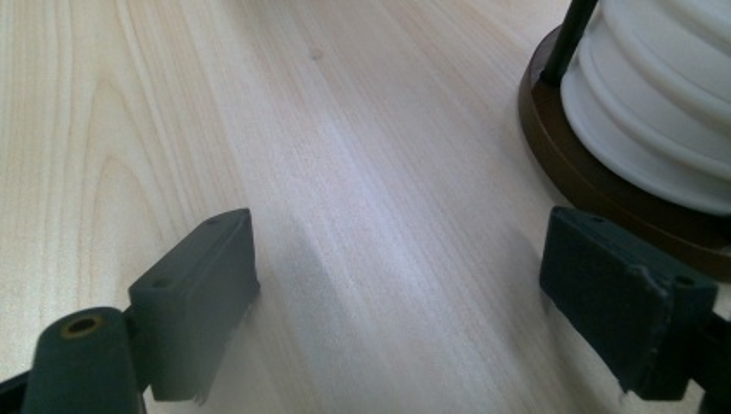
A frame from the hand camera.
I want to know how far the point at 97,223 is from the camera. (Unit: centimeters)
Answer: approx. 11.2 cm
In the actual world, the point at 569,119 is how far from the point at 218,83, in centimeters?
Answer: approx. 12.2 cm
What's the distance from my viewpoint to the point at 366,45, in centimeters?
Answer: approx. 15.1 cm
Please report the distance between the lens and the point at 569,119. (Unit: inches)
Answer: approx. 4.4 in
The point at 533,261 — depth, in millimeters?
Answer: approx. 106 mm
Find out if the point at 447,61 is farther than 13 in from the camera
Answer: nope
